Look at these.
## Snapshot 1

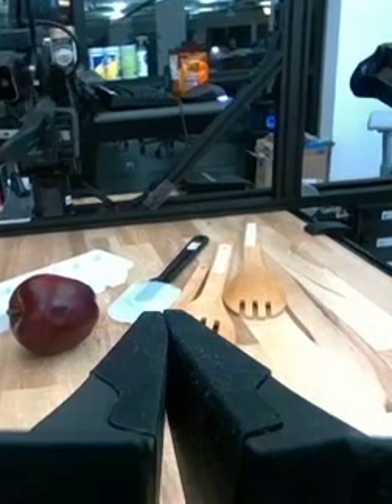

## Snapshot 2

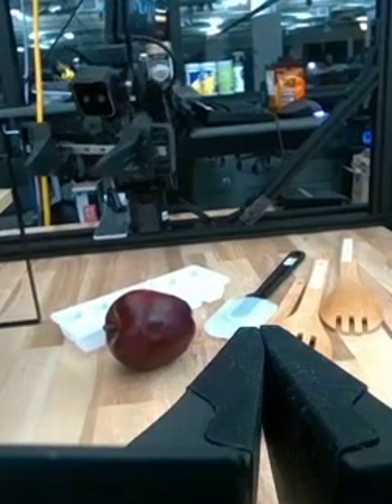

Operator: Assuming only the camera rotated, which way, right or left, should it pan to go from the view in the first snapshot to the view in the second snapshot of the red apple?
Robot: left
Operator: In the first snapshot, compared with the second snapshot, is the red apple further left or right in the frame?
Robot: left
